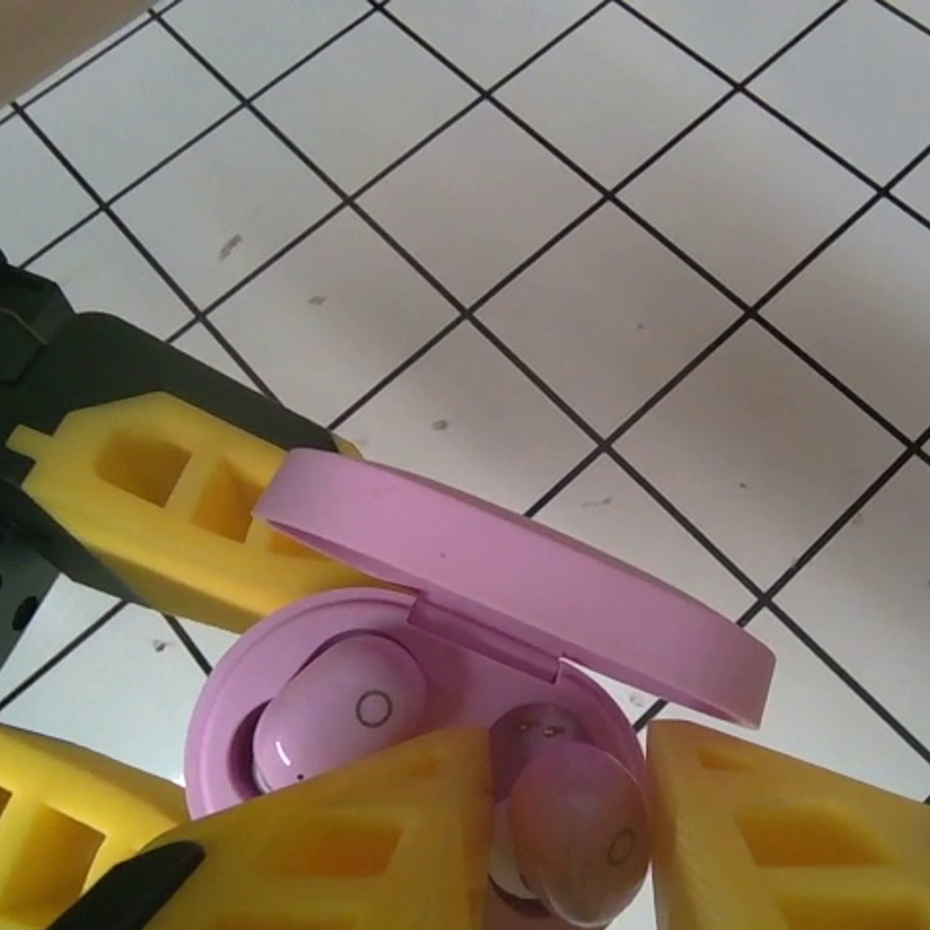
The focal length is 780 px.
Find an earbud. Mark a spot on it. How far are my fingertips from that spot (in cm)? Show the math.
Where the fingertips would meet: pixel (566, 763), depth ~ 9.3 cm
Earbud: pixel (357, 699), depth ~ 8.8 cm
Forward = object depth - fingertip depth = 8.8 - 9.3 = -0.5 cm
Right of the fingertips ~ -2.4 cm
Down from the fingertips ~ -0.9 cm
Total distance = sqrt(forward**2 + right**2 + down**2) = sqrt((-0.5)**2 + (-2.4)**2 + (-0.9)**2) = 2.6 cm
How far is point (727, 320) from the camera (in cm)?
37.9
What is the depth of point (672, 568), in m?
0.342
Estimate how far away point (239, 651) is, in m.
0.095
